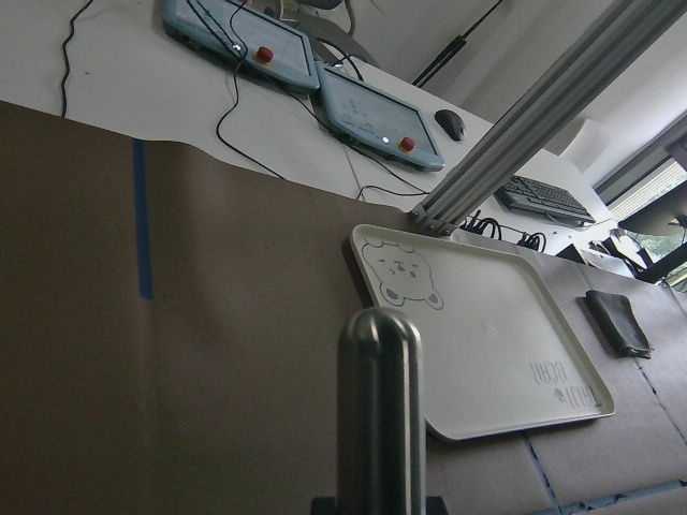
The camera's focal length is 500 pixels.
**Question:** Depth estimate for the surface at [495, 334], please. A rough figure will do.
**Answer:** The z-distance from the camera to the surface at [495, 334] is 0.64 m.

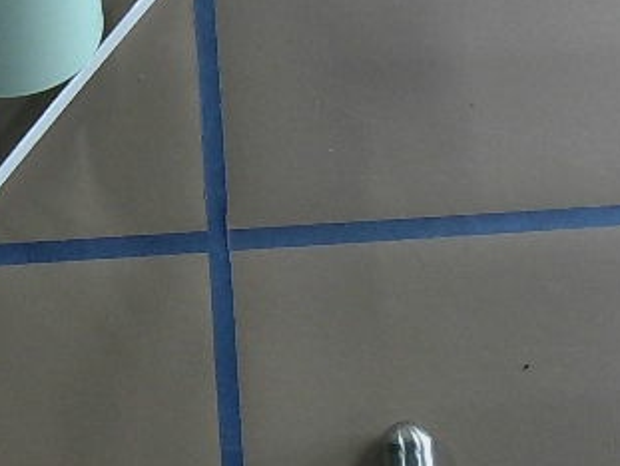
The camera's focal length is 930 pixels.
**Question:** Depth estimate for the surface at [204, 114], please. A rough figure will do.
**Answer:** The z-distance from the camera to the surface at [204, 114] is 0.43 m.

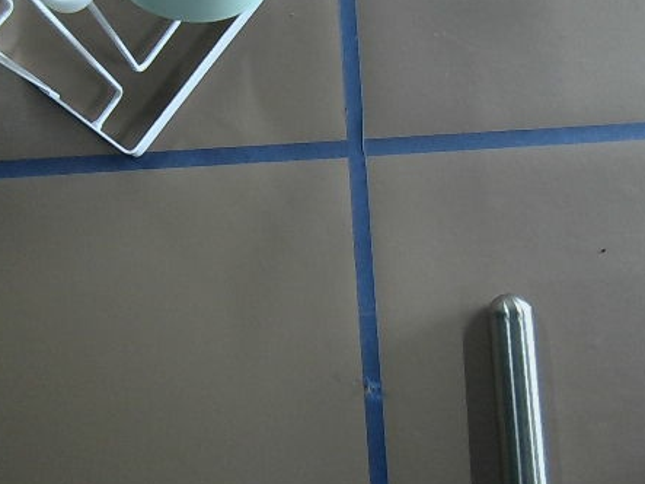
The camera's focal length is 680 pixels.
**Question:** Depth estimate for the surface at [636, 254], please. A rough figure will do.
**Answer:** The z-distance from the camera to the surface at [636, 254] is 0.38 m.

